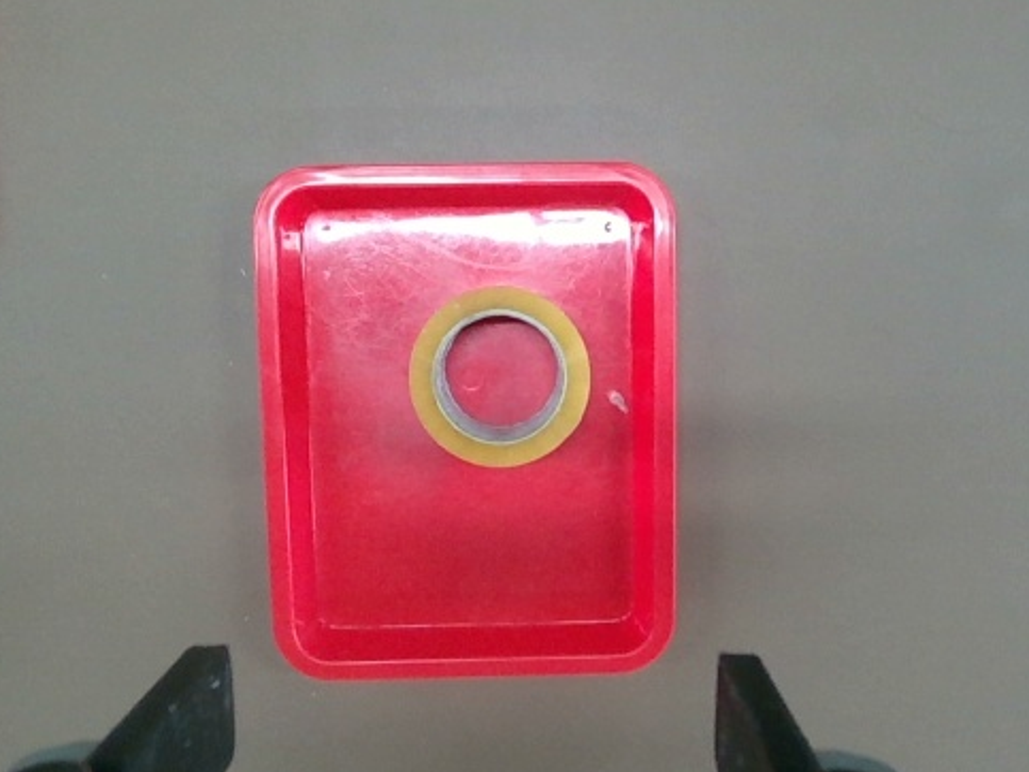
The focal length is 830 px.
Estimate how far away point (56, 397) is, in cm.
55.3
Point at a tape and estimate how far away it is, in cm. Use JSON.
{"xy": [484, 444], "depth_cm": 51.1}
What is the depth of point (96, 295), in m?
0.547
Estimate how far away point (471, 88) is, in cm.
54.0
